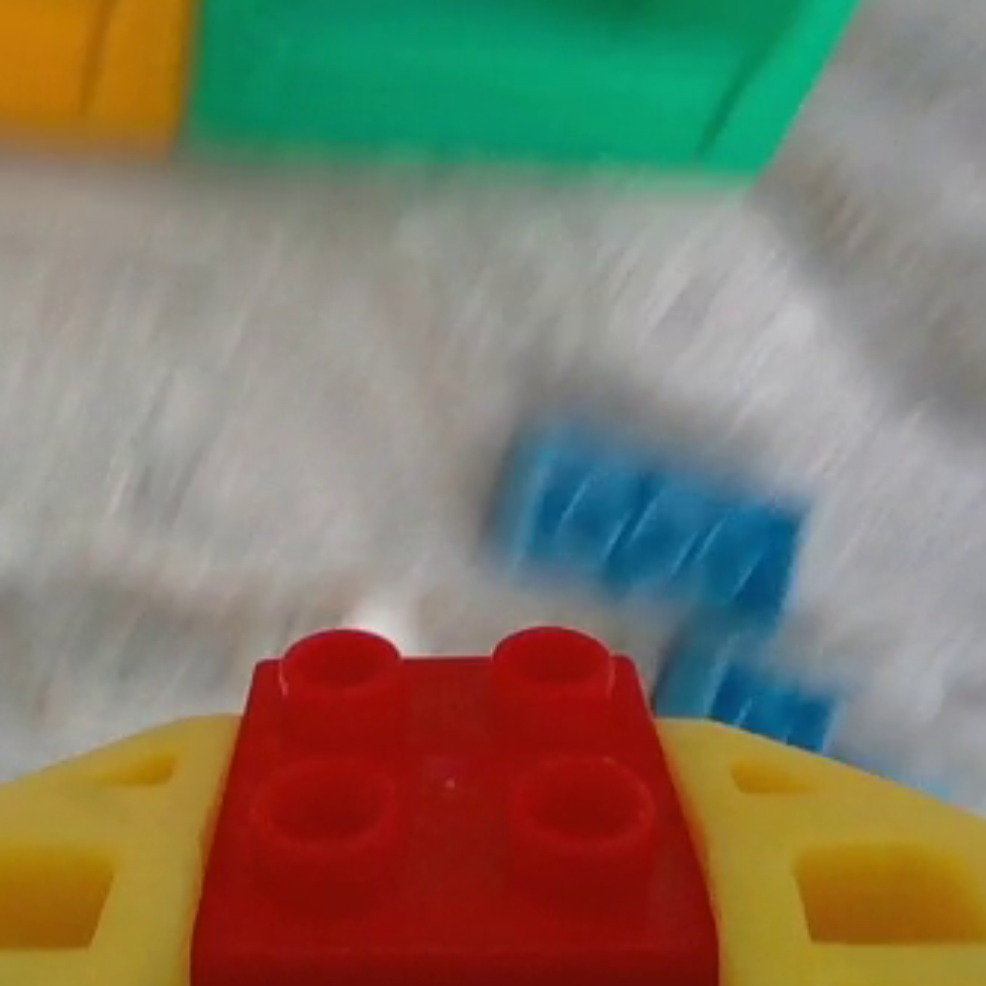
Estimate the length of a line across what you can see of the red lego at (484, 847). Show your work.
Real size ≈ 2.9 cm
Opposite edges: (212, 847), (693, 847)
Apparent size = 693 - 212 = 481 px
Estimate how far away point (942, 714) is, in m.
0.28
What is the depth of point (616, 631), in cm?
26.4
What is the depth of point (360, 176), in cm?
25.6
